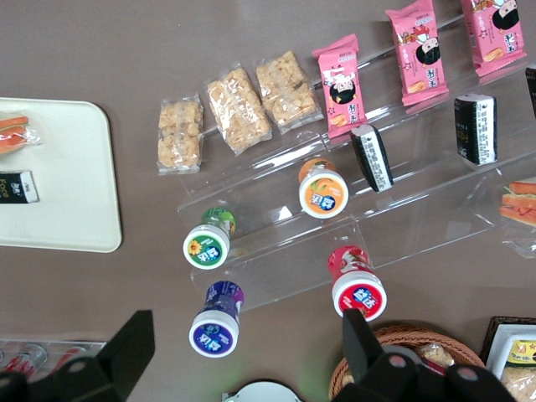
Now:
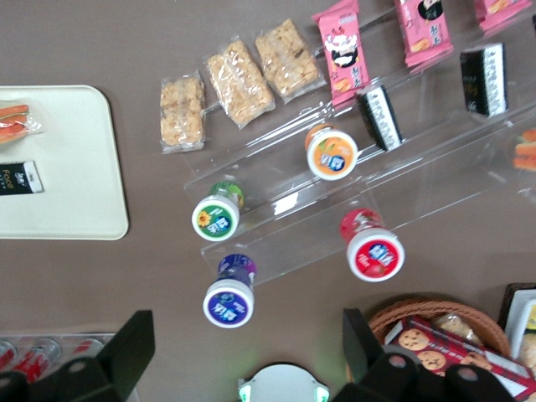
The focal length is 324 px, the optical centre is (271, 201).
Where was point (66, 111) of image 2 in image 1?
[65, 125]
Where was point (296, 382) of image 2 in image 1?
[278, 399]
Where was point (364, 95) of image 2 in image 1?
[358, 137]
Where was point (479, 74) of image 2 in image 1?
[471, 123]
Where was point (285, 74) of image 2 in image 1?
[283, 106]
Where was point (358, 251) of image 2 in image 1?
[343, 293]
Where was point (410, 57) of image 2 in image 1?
[407, 97]
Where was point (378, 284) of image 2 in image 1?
hidden
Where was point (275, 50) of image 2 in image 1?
[274, 81]
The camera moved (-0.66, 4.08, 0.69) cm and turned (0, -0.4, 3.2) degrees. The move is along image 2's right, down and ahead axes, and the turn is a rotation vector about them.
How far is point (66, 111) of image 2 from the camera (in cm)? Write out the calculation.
In image 1: (65, 125)
Lens distortion: small
Corrected for the turn = (65, 125) rotated by (0, 0.4, -3.2) degrees = (64, 137)
Shift in y = 137 - 111 = 26 px
Pixels from centre = 137 - 201 = -64 px
Depth = (focal length · move down - pixels from centre · move ahead) / shift = (324 · 4.08 - (-64) · 0.69) / 26 = (1321.92 - (-44.16)) / 26 = 1366.08 / 26 = 52.5 cm
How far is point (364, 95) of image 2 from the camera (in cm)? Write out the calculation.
In image 1: (358, 137)
Lens distortion: small
Corrected for the turn = (358, 137) rotated by (0, 0.4, -3.2) degrees = (357, 132)
Shift in y = 132 - 95 = 37 px
Pixels from centre = 132 - 201 = -69 px
Depth = (focal length · move down - pixels from centre · move ahead) / shift = (324 · 4.08 - (-69) · 0.69) / 37 = (1321.92 - (-47.61)) / 37 = 1369.53 / 37 = 37.0 cm
